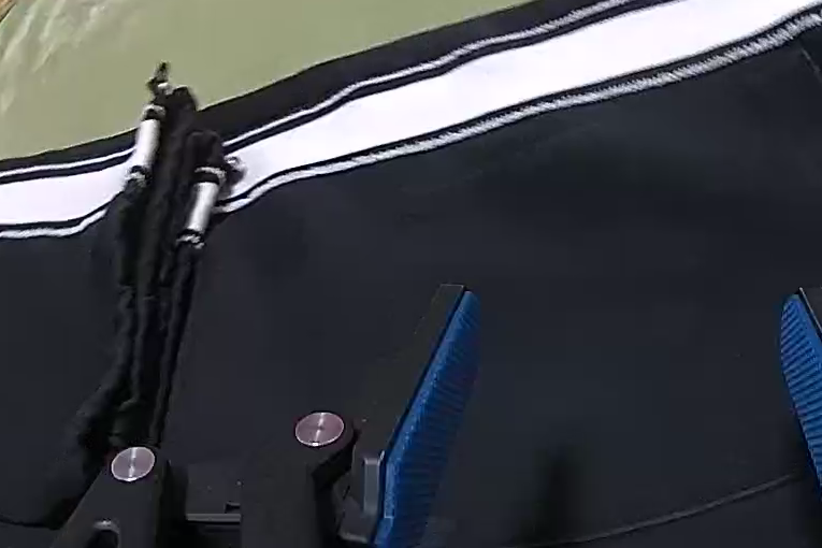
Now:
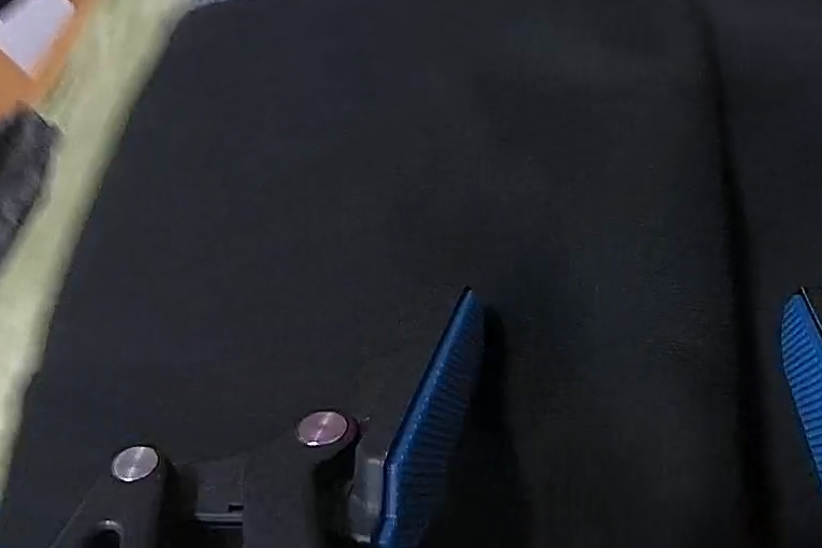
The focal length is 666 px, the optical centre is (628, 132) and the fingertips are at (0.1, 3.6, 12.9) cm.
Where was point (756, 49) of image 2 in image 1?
[706, 156]
